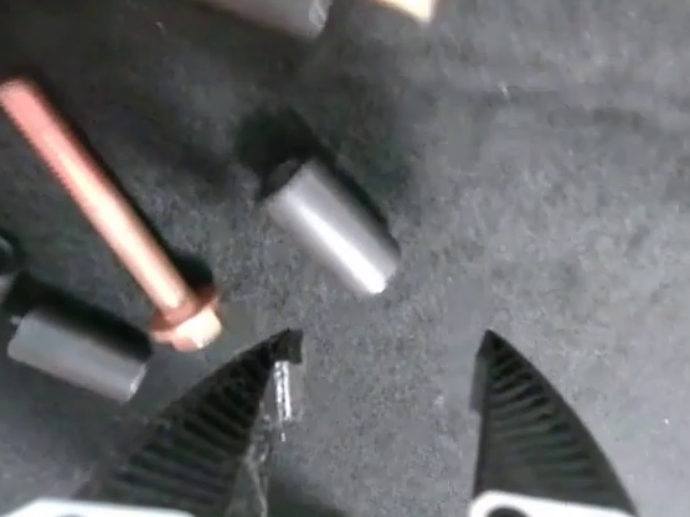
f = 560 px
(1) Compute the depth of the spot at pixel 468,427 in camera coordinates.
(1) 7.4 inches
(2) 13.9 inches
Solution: (1)
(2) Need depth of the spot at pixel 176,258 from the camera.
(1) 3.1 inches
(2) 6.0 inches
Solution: (2)
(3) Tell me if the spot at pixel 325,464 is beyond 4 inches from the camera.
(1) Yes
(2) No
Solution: (1)
